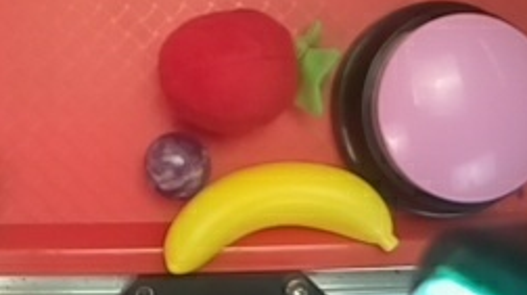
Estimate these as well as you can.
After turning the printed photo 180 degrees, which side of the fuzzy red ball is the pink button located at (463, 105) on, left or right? left
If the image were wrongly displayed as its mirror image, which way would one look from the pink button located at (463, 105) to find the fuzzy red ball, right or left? right
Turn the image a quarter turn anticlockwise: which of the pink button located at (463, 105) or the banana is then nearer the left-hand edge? the pink button
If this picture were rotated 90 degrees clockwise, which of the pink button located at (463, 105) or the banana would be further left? the banana
